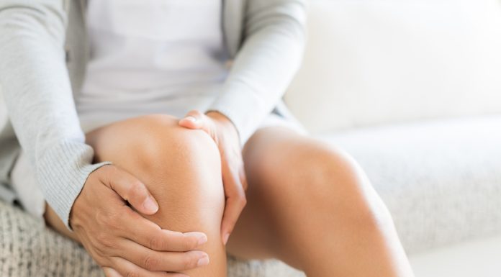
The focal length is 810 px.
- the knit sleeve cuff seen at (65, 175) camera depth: 883 mm.
